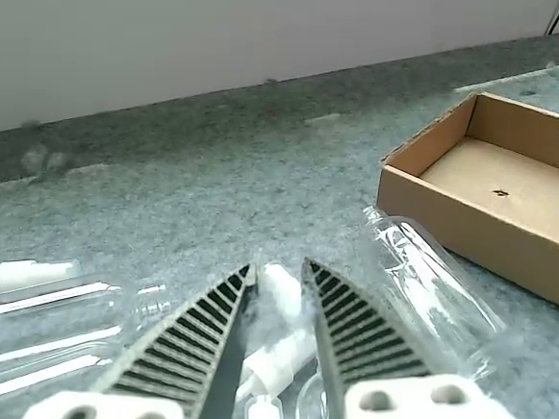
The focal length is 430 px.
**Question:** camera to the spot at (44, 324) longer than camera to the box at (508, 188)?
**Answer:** no

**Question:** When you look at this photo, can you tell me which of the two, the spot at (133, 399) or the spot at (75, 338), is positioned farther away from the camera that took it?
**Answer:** the spot at (75, 338)

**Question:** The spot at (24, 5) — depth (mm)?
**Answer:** 356 mm

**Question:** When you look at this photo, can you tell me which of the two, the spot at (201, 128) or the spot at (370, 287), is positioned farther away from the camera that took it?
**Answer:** the spot at (201, 128)

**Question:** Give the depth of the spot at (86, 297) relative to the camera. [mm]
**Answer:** 257 mm

